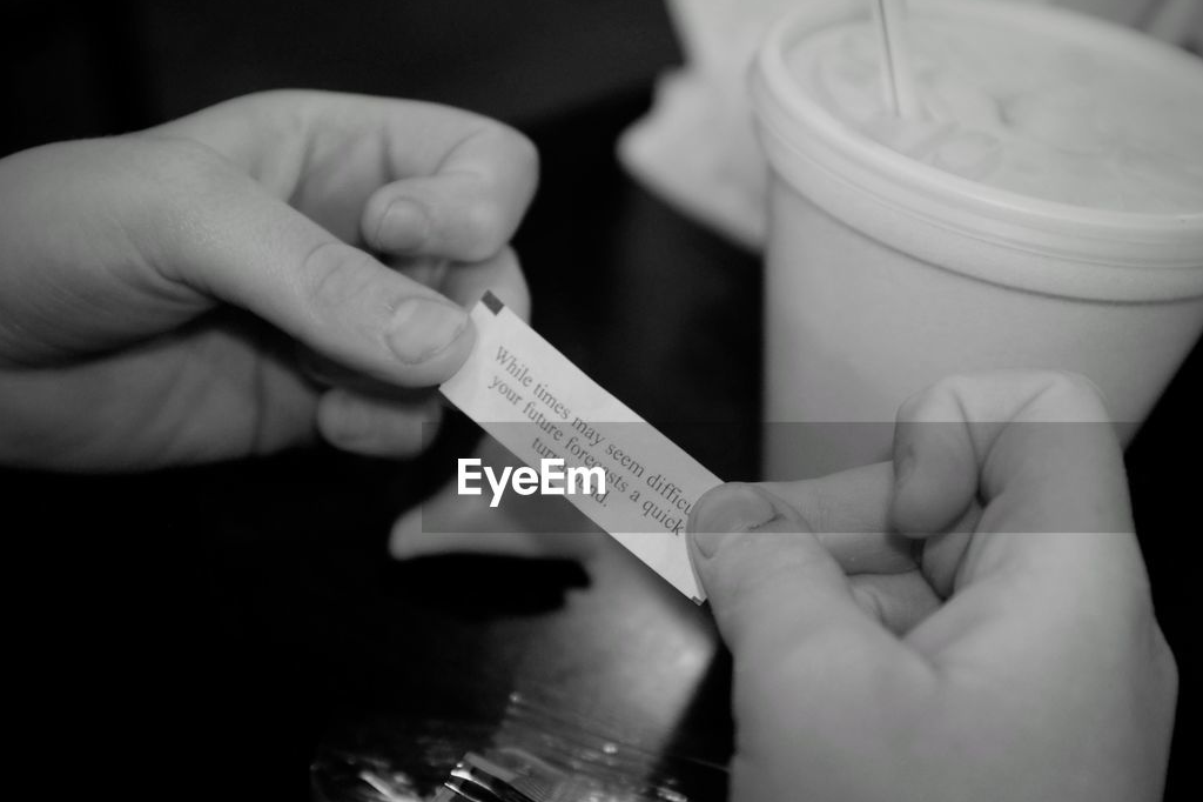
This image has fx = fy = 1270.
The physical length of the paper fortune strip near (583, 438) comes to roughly 66 millimeters.
